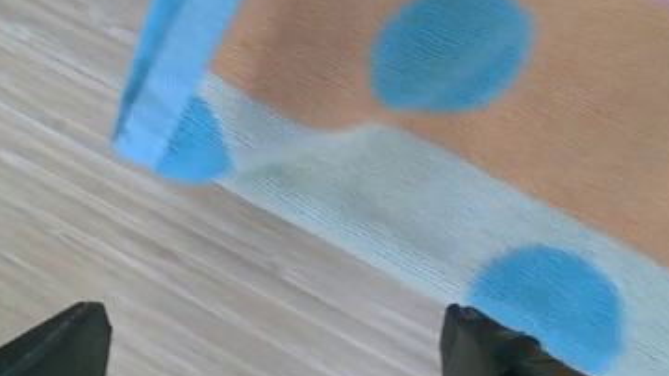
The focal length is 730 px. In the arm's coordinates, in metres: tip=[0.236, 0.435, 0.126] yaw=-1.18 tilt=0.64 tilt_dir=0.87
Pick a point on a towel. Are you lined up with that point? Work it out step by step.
Towel: at (538, 52)
Spot straight below the gripper: (371, 207)
Gap right in the image ≈ 0.046 m
Gap up in the image ≈ 0.049 m
Image right, in the arm's axes = (cos(yaw), sin(yaw)) = (cos(-1.18), sin(-1.18)) = (0.381, -0.925)
Image up, in the arm's axes = (-sin(yaw), cos(yaw)) = (0.925, 0.381)
Move = gap right * image right + gap up * image up = 0.046 * (0.381, -0.925) + 0.049 * (0.925, 0.381) = (0.063, -0.024) m
Target = tip + move = (0.236, 0.435) + (0.063, -0.024) = (0.299, 0.411) m
Distance to move = sqrt(0.063^2 + (-0.024)^2) = 0.067 m
Lined up (within 0.02 m)? 0.067 >= 0.02, so no
